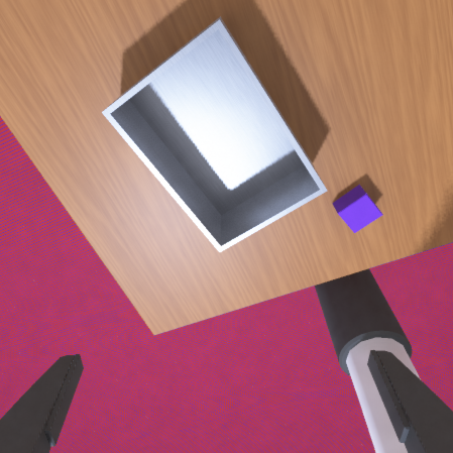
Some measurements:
The lateral shift required before the jaws line up with the bin at pixel [216, 138] is 0.3 cm to the left.
In this camera frame, the fingers aim at the spot at [439, 20] once they move up.
Measured at the fingertips, my distance to the block at pixel [356, 209] is 29.9 cm.
To line the gripper up with the spot at [319, 19], it should move 8.3 cm to the right and 8.0 cm up.
Only counting the approach direction, the bin at pixel [216, 138] is forward of the fingertip plane by 27.5 cm.
To be level with the spot at [171, 170], the gripper must still advance 24.4 cm.
